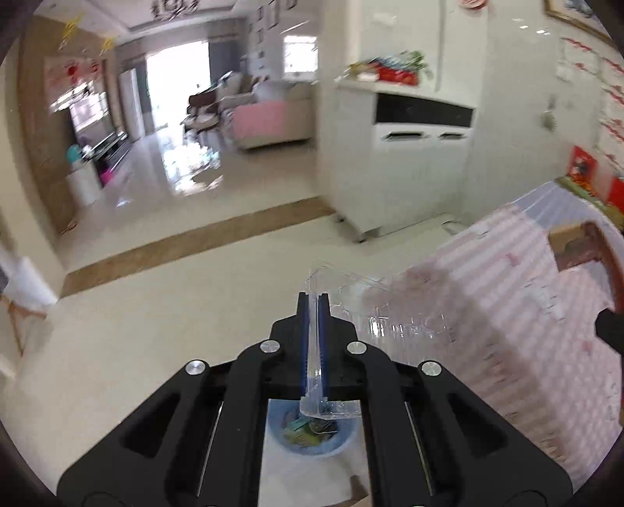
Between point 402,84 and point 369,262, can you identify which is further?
point 369,262

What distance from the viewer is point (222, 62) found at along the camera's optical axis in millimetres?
4052

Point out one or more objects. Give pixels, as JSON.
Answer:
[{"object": "blue bin", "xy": [312, 433]}, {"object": "clear plastic tray", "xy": [384, 312]}]

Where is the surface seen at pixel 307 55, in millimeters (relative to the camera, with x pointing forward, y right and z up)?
(2360, -73, 2313)

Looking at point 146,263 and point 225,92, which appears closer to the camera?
point 146,263

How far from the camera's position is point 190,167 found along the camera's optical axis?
2.33 metres

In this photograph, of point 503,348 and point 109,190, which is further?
point 109,190

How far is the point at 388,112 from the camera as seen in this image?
3.029ft

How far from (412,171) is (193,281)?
4.280ft

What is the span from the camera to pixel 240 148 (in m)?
2.69

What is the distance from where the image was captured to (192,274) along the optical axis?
1.16 metres

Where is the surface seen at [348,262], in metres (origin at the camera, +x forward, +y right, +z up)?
(1.257, 0.185, -0.115)

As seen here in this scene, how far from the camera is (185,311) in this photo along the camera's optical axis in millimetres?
976

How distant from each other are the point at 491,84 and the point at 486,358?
1.65 meters

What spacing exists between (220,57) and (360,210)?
5.35 m

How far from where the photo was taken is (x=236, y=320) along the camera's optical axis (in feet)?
3.17

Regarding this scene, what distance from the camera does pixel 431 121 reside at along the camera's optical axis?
1.05 metres

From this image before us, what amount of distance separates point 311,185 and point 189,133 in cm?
202.0
